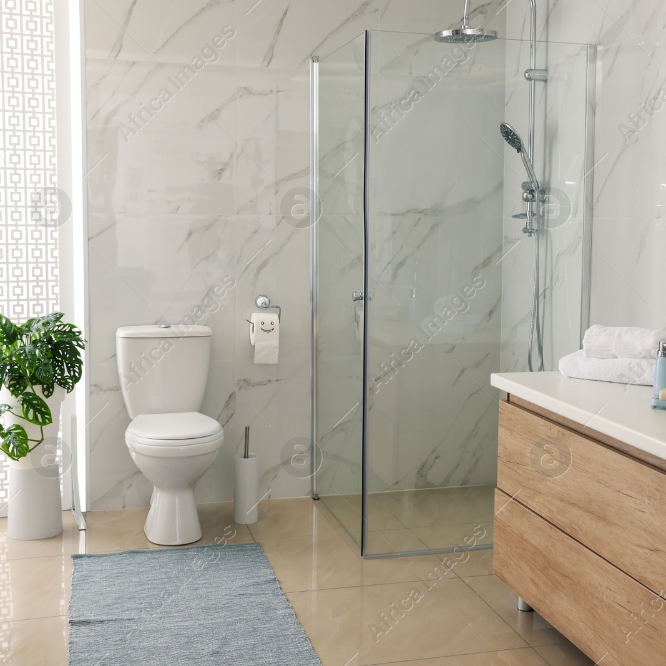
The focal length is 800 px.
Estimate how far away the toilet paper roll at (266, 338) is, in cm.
345.3
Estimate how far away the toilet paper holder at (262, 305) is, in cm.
350.8
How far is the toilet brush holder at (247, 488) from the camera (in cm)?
336.1
